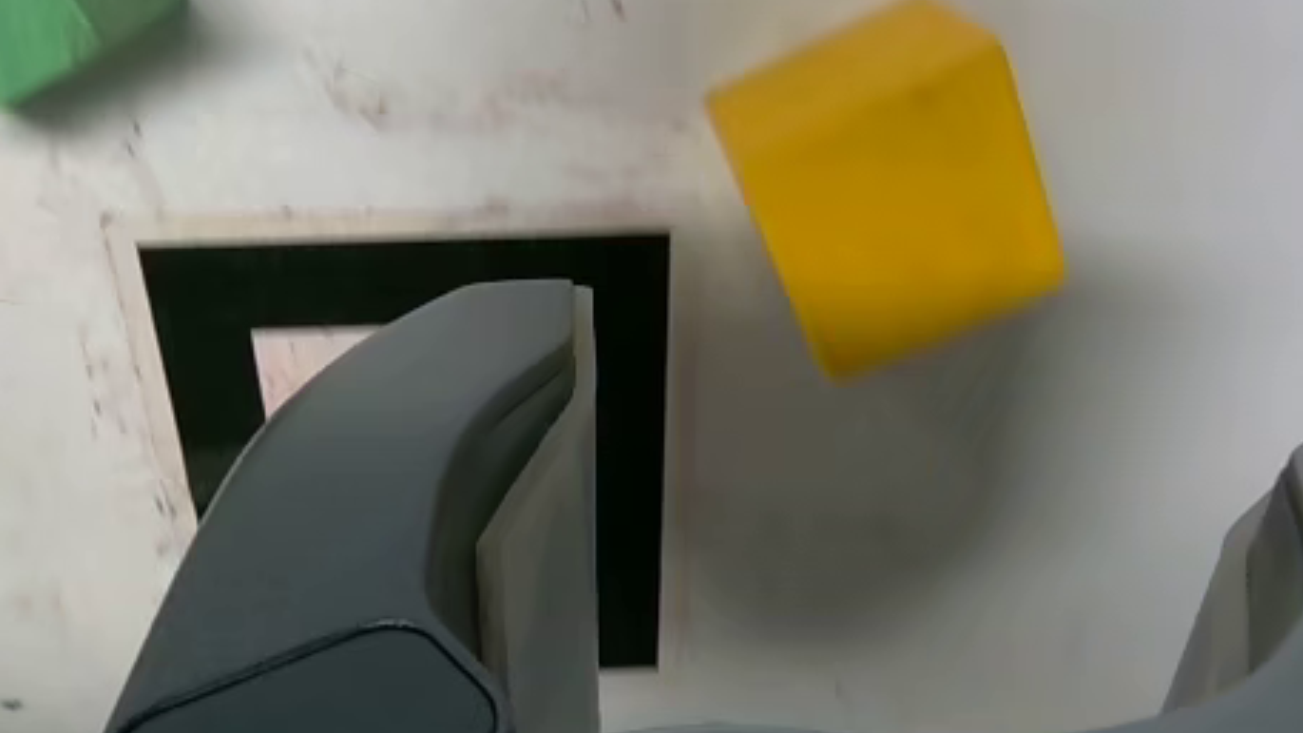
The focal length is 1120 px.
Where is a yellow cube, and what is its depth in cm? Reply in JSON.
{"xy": [882, 161], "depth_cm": 16.0}
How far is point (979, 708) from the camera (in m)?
0.274
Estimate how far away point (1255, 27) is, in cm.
19.0
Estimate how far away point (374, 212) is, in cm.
20.3
